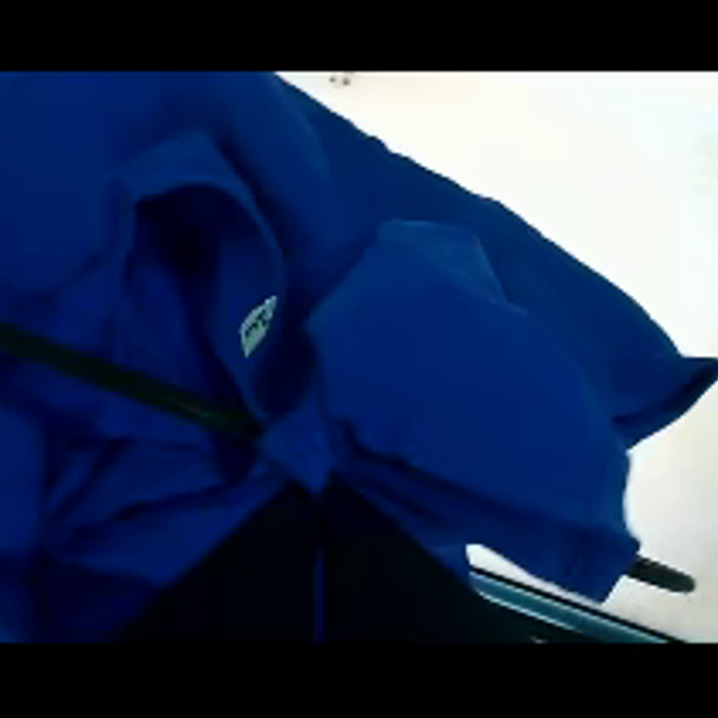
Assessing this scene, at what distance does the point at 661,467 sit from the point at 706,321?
0.082m

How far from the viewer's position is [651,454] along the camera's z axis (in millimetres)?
438

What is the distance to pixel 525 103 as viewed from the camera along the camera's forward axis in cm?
43.5

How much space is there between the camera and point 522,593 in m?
0.453

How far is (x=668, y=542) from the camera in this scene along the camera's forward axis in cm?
44.1

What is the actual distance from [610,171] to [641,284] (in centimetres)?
6.2

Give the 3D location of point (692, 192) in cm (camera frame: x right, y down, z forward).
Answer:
(17.5, -8.7, 42.9)

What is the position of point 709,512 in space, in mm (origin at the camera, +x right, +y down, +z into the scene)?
(191, 84, 437)

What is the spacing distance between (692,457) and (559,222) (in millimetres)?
147

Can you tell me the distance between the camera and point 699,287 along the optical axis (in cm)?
43.0

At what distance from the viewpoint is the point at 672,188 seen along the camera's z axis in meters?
0.430

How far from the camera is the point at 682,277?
0.430 m

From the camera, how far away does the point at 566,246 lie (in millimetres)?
436

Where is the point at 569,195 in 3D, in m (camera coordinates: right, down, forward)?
(0.114, -0.088, 0.436)

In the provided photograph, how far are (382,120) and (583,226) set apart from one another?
0.125 m

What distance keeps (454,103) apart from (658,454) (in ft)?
0.730

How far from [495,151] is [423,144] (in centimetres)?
3.9

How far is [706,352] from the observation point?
0.431m
